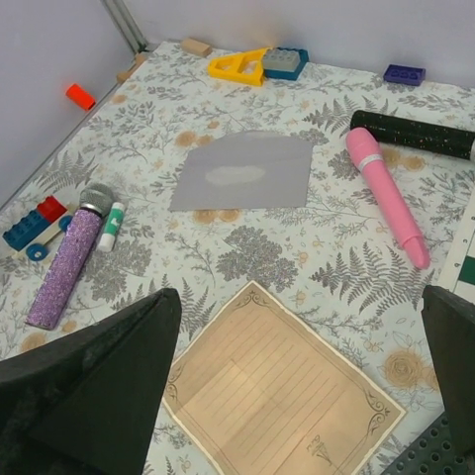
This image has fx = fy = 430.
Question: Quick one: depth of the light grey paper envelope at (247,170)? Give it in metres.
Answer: 0.687 m

